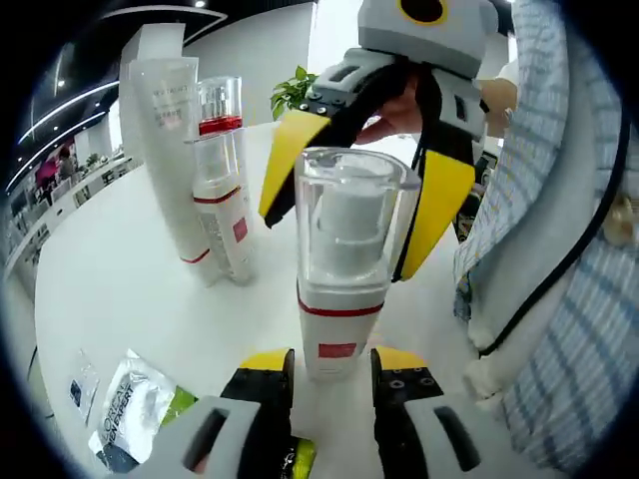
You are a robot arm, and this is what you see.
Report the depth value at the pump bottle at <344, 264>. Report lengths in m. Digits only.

0.056

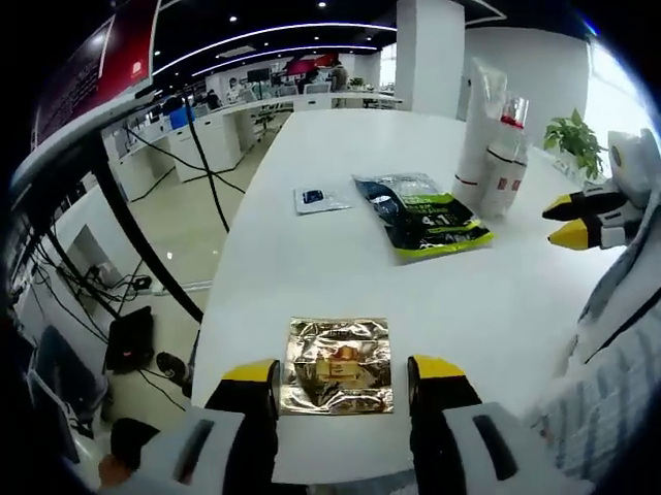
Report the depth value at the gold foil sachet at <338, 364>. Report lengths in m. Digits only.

0.119

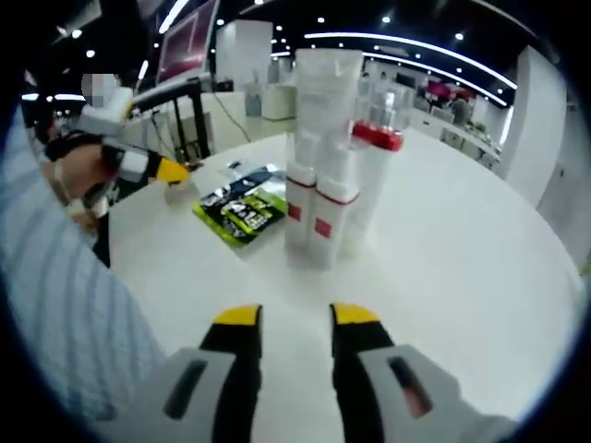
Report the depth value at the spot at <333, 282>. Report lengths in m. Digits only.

0.177

